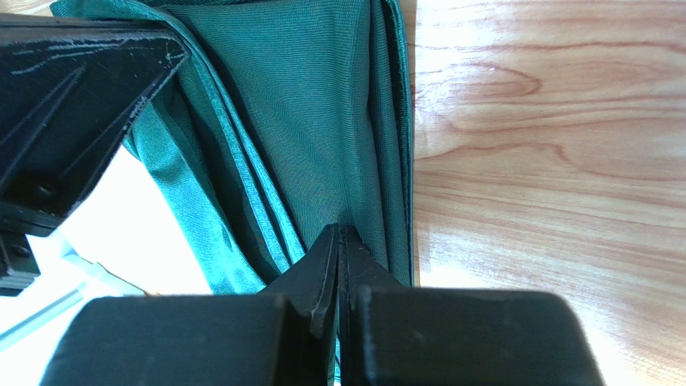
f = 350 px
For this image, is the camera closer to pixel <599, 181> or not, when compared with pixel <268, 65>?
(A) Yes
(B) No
(A)
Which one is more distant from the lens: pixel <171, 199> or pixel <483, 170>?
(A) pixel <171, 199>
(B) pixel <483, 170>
(A)
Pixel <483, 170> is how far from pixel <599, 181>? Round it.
3 cm
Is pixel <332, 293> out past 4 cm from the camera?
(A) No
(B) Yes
(B)
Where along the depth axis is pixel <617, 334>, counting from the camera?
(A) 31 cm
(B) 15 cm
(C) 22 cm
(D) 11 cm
(D)
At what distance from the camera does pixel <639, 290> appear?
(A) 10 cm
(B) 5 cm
(A)
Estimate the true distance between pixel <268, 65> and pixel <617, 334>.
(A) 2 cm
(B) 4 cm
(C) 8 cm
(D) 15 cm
(D)
